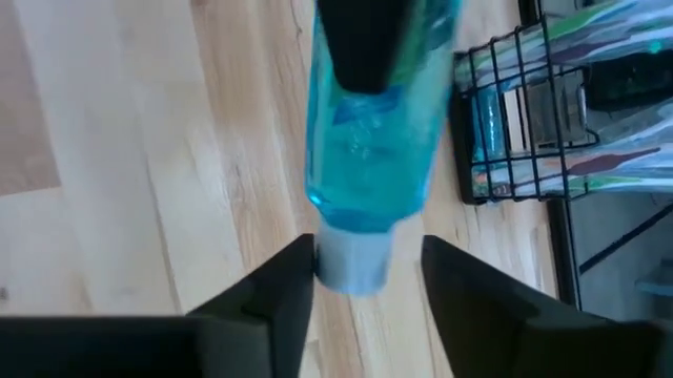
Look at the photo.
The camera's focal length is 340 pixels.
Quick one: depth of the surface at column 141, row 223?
20.4 centimeters.

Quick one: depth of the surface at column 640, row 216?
286.4 centimeters.

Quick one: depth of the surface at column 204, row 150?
22.5 centimeters.

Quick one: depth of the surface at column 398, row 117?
8.0 centimeters.

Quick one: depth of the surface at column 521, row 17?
43.8 centimeters.

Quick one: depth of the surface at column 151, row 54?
21.0 centimeters.

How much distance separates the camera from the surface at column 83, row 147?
19.0 centimeters.

